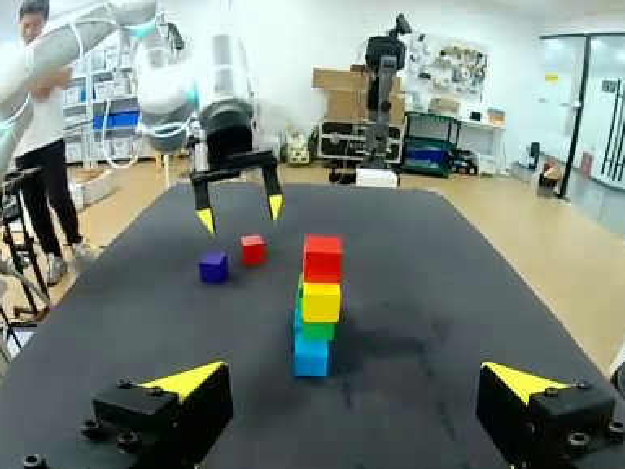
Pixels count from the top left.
How much distance separates the camera from the spot at (135, 333)? [cm]
It's about 34.2cm away.
Distance of the spot at (580, 235) from the lens? [cm]
Estimated at 251.8cm.
What distance is the spot at (560, 315) from the camera at? [cm]
151.0cm, roughly.
Now find how far the spot at (560, 315) is from the spot at (135, 333). [cm]
Somewhere around 198.2cm.
How much is the distance from the spot at (580, 235) to the spot at (290, 269)? [cm]
I'd say 323.9cm.
Compared with the spot at (420, 456), is the spot at (91, 157) closer to the camera? (Y/N)
N
